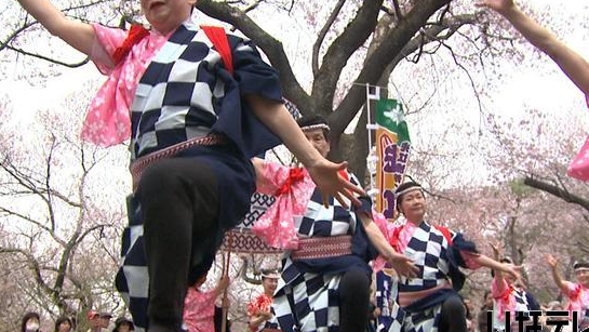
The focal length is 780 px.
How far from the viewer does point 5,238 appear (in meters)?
23.0

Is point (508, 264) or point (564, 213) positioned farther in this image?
point (564, 213)

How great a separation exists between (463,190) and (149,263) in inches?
892

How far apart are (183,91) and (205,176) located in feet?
1.34

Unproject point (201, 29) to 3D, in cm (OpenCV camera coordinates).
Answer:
(-37, -55, 317)

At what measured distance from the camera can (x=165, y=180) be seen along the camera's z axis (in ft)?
8.31

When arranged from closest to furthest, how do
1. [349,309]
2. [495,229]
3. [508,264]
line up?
1. [349,309]
2. [508,264]
3. [495,229]

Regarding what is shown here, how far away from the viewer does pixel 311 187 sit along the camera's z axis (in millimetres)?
5544

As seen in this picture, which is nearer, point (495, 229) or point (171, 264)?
point (171, 264)

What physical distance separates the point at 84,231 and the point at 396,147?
12.9m

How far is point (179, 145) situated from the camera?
2849mm

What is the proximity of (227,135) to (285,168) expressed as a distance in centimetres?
267

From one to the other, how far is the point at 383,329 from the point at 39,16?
4990mm

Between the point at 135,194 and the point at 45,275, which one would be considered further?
the point at 45,275

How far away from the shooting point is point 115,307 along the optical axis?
66.5 feet

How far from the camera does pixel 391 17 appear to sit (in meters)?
13.1

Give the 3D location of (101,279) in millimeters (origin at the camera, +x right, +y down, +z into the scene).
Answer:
(-5435, 3188, 22226)

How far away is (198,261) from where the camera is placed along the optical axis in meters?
2.77

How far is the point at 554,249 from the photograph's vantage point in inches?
1224

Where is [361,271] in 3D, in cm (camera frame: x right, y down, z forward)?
(45, 70, 522)

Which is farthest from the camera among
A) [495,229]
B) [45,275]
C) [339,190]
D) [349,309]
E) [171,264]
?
[495,229]

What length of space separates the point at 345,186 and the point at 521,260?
27.6 m

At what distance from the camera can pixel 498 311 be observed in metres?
9.30
